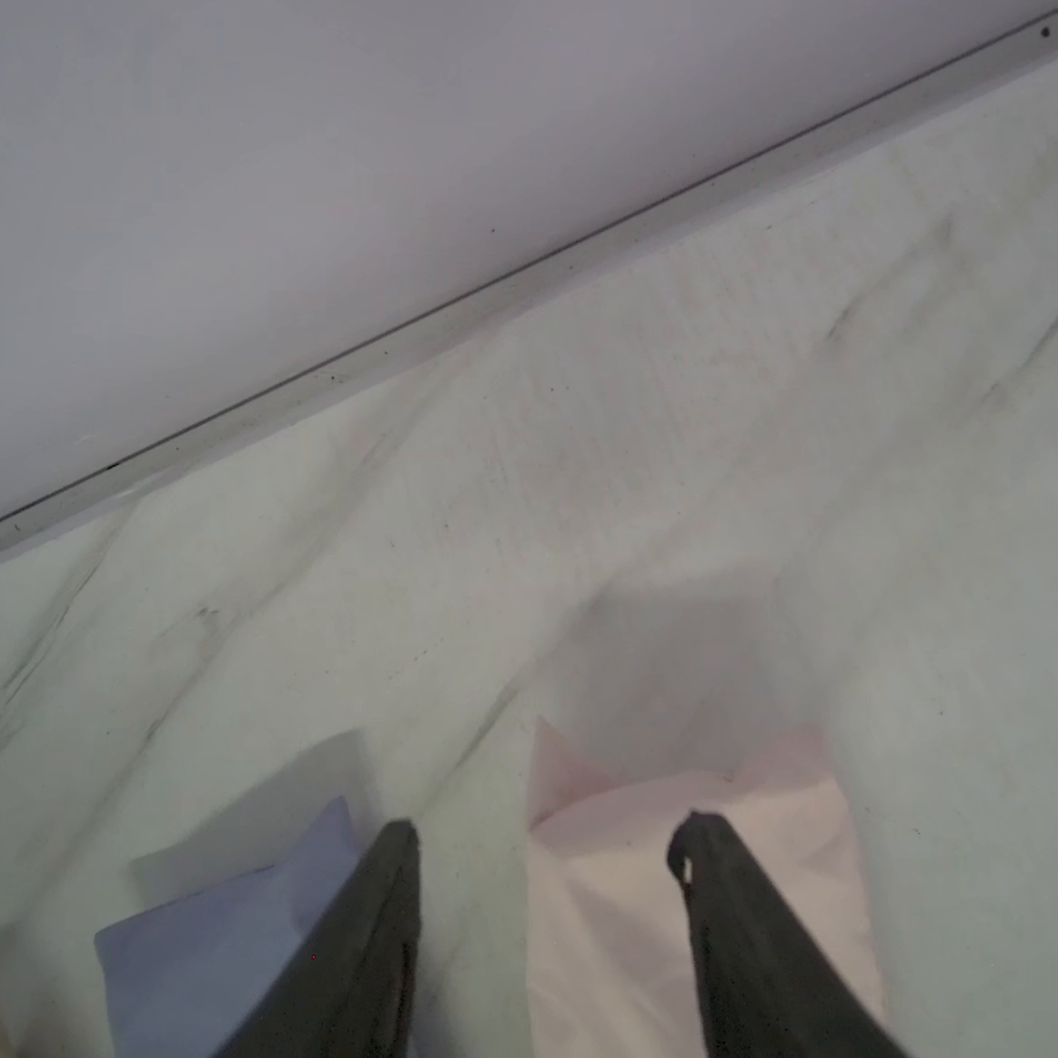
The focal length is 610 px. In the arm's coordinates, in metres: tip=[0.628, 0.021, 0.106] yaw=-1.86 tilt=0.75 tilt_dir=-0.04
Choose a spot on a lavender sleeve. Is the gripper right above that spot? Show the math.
Lavender sleeve: at (236, 923)
Where the gripper would land: (617, 779)
Offset right in the picture ≈ -0.098 m
Offset up in the picture ≈ -0.033 m
Picture right, in the arm's axes = (cos(yaw), sin(yaw)) = (cos(-1.86), sin(-1.86)) = (-0.285, -0.958)
Picture up, in the arm's axes = (-sin(yaw), cos(yaw)) = (0.958, -0.285)
Move = offset right · picture right + offset up · picture up = -0.098 · (-0.285, -0.958) + (-0.033) · (0.958, -0.285) = (-0.004, 0.103) m
Goal = tip + move = (0.628, 0.021) + (-0.004, 0.103) = (0.624, 0.124) m
Length of the move = √((-0.004)² + 0.103²) = 0.103 m
Lined up (within 0.02 m)? 0.103 ≥ 0.02, so no
